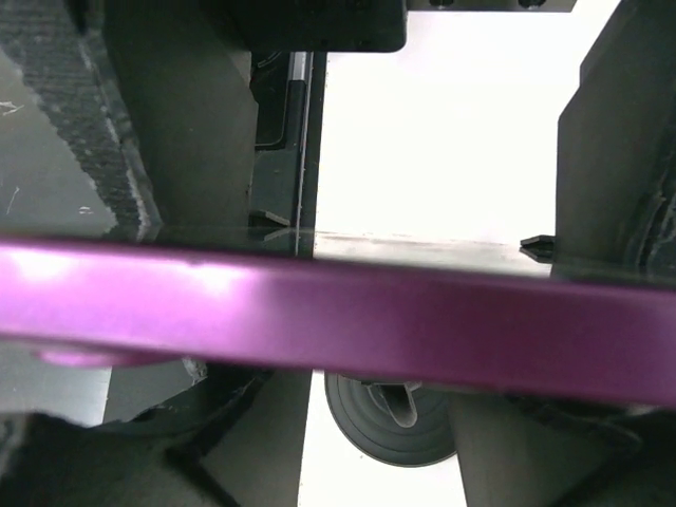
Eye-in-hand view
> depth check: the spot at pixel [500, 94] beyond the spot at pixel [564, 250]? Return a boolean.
true
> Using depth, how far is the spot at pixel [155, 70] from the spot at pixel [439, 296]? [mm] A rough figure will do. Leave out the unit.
66
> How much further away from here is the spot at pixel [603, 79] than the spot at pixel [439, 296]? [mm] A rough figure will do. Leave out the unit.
30
